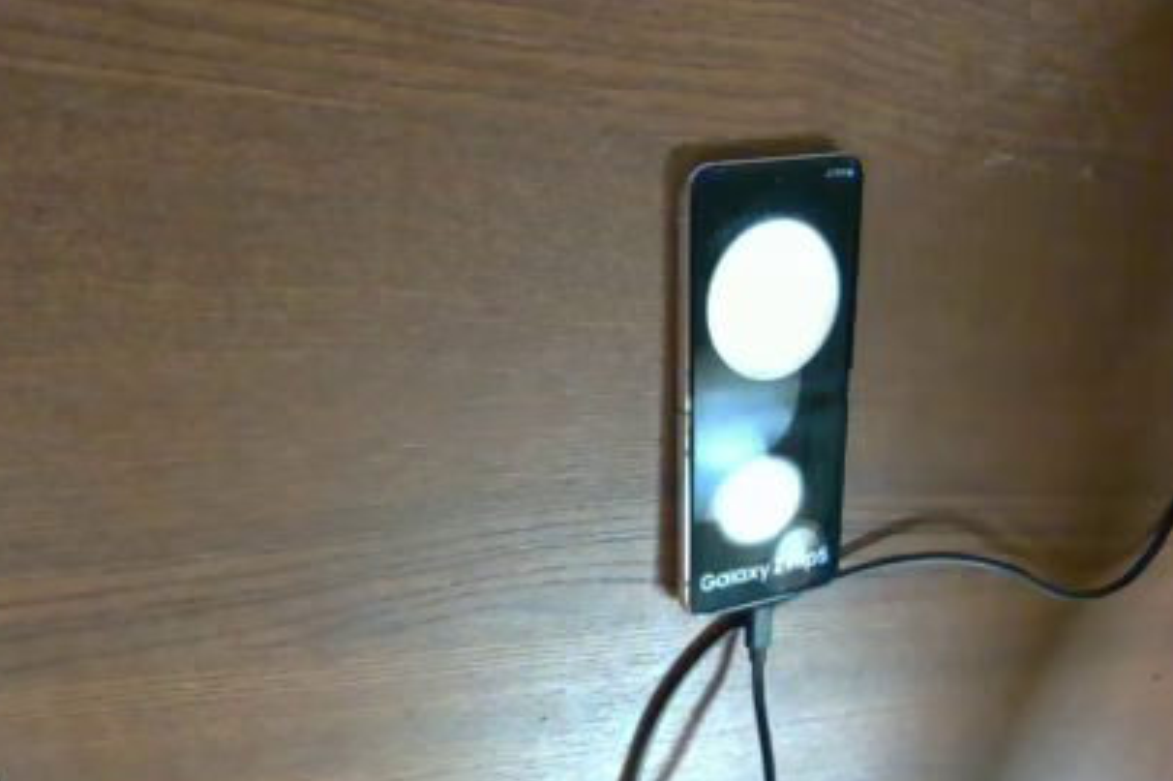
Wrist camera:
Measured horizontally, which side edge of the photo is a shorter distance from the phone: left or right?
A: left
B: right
B
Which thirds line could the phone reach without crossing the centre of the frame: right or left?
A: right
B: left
A
